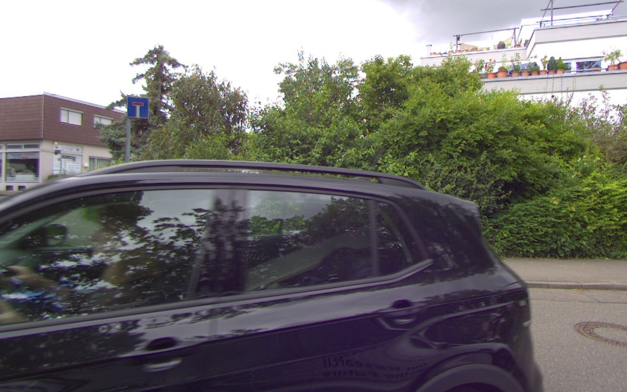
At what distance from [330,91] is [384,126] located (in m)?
1.81

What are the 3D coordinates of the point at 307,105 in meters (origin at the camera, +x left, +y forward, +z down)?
(0.13, 9.88, -2.11)

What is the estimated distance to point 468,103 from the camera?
8.55 meters

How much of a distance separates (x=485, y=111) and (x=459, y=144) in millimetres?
1180

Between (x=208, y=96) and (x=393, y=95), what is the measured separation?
5.76m

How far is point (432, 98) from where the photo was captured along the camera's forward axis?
8596 mm

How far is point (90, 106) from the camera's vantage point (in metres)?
34.4

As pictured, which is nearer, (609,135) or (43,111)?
(609,135)

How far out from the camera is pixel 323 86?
9271 mm

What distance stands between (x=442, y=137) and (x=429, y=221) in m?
6.48

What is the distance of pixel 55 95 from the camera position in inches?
1237

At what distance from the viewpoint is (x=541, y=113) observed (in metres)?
9.20

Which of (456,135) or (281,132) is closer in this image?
(456,135)

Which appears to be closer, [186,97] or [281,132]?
[281,132]

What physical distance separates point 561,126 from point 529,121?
70 cm

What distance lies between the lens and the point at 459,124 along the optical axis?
8307 millimetres

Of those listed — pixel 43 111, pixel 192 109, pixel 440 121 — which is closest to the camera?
pixel 440 121

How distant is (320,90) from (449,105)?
322 cm

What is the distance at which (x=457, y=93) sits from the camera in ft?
29.8

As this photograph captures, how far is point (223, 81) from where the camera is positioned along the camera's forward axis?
39.7 feet

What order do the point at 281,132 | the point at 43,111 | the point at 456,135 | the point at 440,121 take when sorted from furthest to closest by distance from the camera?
the point at 43,111 > the point at 281,132 > the point at 440,121 > the point at 456,135

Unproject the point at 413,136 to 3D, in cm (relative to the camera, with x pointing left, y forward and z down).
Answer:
(-211, 858, -121)

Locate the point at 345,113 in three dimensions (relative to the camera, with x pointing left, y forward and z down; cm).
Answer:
(-76, 958, -187)
